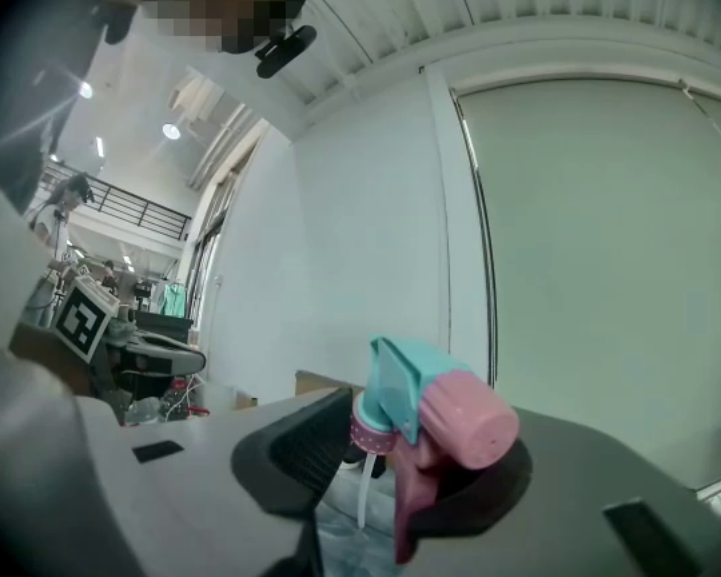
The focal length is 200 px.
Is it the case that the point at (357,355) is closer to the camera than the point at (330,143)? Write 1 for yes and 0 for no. 1
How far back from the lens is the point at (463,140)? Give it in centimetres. around 61.4 cm
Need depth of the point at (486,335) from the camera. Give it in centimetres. around 45.8 cm
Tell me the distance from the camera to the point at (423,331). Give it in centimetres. around 58.5 cm
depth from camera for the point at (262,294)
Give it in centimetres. around 123.3 cm
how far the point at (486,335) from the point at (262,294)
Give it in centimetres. around 122.6 cm
